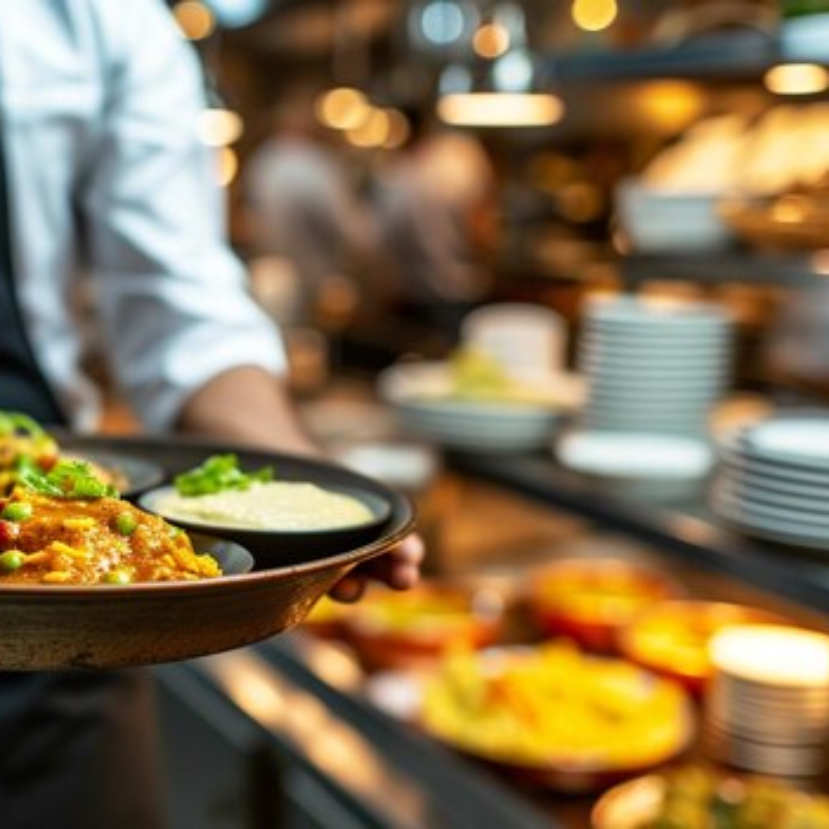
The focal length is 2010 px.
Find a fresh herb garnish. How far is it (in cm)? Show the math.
Position in the image: (62, 480)
Endpoints: (17, 473), (116, 490)
Size in pixels = √((116 - 17)² + (490 - 473)²) = 100 px
True size ≈ 5.7 cm
Distance = focal length × true size / size in pixels = 2010 × 5.7 / 100 = 114.6 cm
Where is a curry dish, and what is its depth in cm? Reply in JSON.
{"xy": [69, 544], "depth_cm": 107.7}
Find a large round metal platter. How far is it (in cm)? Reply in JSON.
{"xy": [15, 608], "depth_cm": 99.3}
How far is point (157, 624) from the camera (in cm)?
101.7
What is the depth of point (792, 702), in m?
1.668
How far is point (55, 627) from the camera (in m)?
1.005
